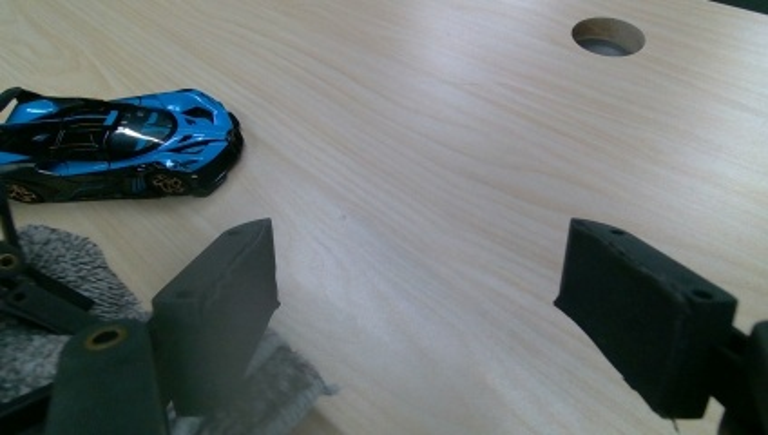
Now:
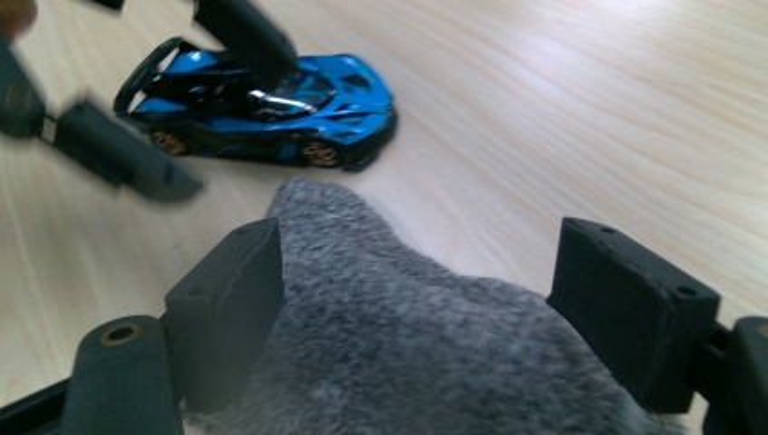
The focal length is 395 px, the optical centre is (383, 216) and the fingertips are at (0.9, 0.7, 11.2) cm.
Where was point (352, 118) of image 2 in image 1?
[194, 148]
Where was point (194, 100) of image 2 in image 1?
[37, 148]
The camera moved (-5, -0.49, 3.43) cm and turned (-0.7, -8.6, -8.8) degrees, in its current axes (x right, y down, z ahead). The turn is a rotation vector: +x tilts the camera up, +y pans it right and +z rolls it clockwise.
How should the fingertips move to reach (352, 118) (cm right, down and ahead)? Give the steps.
Same point in image 1: (194, 148)
Lens distortion: small
Corrected for the turn = (194, 148) rotated by (0.7, 8.6, 8.8) degrees = (274, 125)
Disparity in x = 274 - 352 = -78 px
Pixels from centre = 274 - 383 = -109 px
Depth = (focal length * move right - pixels from centre * move ahead) / disparity = (395 * (-5) - (-109) * 3.43) / (-78) = (-1975 - (-373.87)) / (-78) = -1601.13 / (-78) = 20.5 cm
Right of the camera = (x - centre x) * depth / focal length = (352 - 383) * 20.5 / 395 = -1.6 cm
Down from the camera = (y - centre y) * depth / focal length = (118 - 216) * 20.5 / 395 = -5.1 cm
Offset = (right, down, depth) - fingertips = (-1.6, -5.1, 20.5) - (0.9, 0.7, 11.2) = (-2.5, -5.8, 9.3) cm
Between the fingers? no
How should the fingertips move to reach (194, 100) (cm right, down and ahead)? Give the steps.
Same point in image 1: (37, 148)
Lens distortion: small
Corrected for the turn = (37, 148) rotated by (0.7, 8.6, 8.8) degrees = (142, 108)
Disparity in x = 142 - 194 = -52 px
Pixels from centre = 142 - 383 = -241 px
Depth = (focal length * move right - pixels from centre * move ahead) / disparity = (395 * (-5) - (-241) * 3.43) / (-52) = (-1975 - (-826.63)) / (-52) = -1148.37 / (-52) = 22.1 cm
Right of the camera = (x - centre x) * depth / focal length = (194 - 383) * 22.1 / 395 = -10.6 cm
Down from the camera = (y - centre y) * depth / focal length = (100 - 216) * 22.1 / 395 = -6.5 cm
Offset = (right, down, depth) - fingertips = (-10.6, -6.5, 22.1) - (0.9, 0.7, 11.2) = (-11.5, -7.2, 10.9) cm
Between the fingers? no
